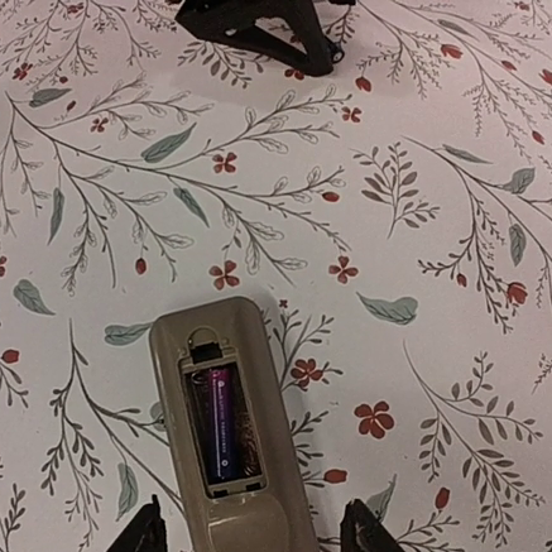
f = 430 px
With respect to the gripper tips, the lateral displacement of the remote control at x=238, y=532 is 0.4 cm left.
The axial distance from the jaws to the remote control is 3.3 cm.
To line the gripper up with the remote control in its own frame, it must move 5.3 cm down.
